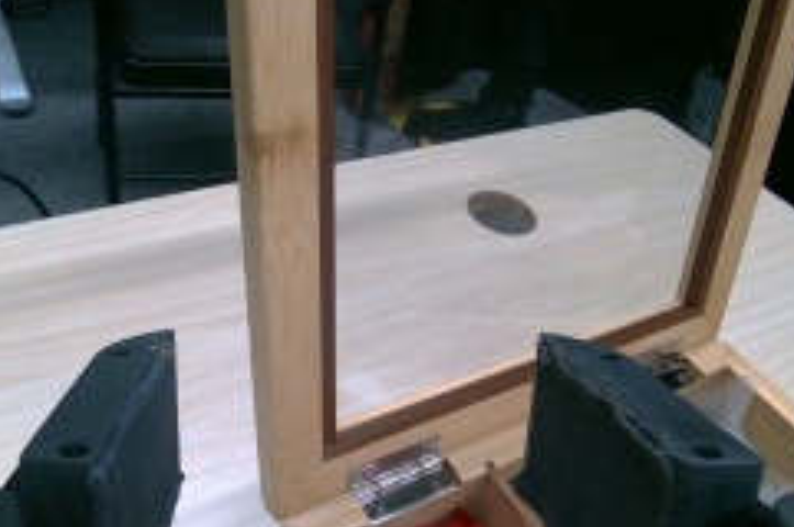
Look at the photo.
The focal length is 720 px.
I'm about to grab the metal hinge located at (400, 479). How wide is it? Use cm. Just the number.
1.8

